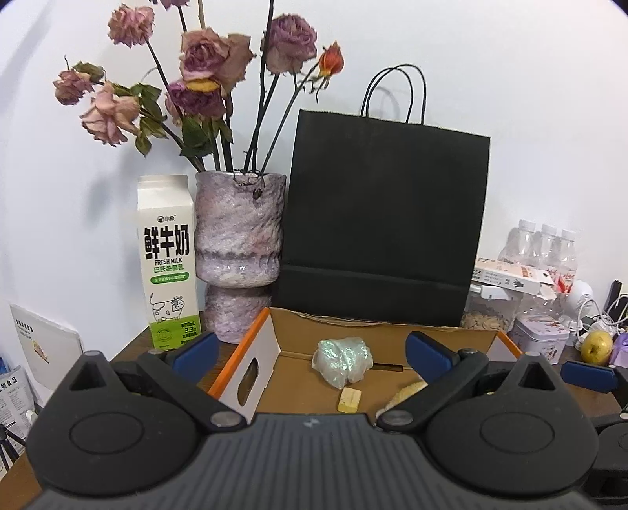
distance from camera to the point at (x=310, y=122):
33.5 cm
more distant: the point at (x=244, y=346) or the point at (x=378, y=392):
the point at (x=378, y=392)
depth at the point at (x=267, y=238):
37.3 cm
